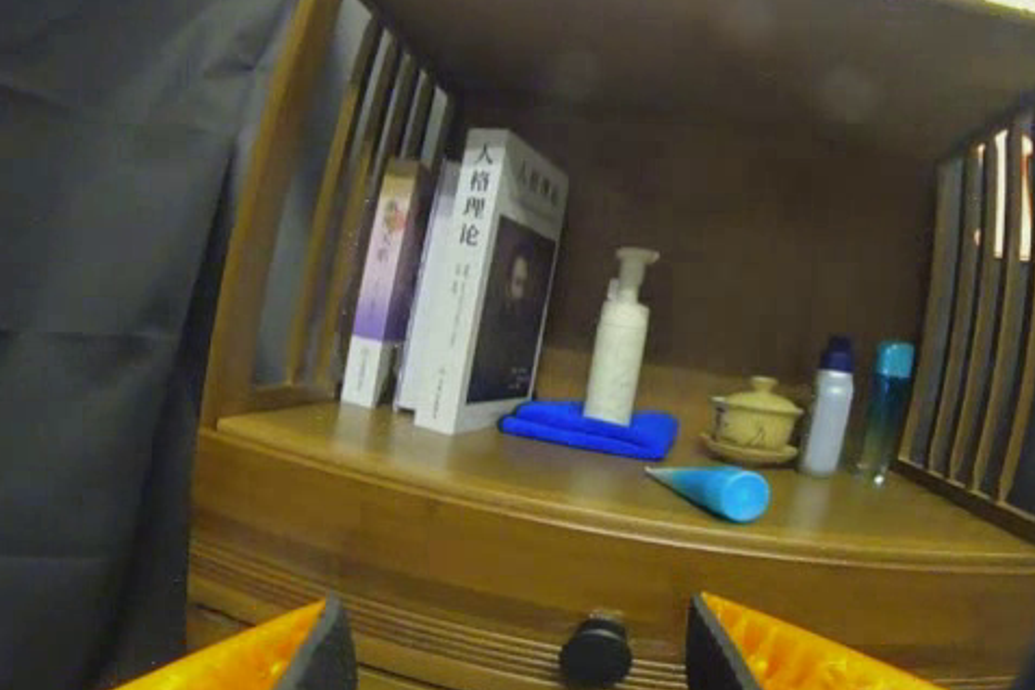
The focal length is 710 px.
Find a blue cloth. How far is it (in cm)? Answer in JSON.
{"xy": [543, 417], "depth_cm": 58.9}
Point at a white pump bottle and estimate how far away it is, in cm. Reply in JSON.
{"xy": [619, 326], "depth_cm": 63.8}
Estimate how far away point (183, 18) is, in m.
1.027
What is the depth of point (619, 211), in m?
0.748
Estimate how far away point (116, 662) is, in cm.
92.4
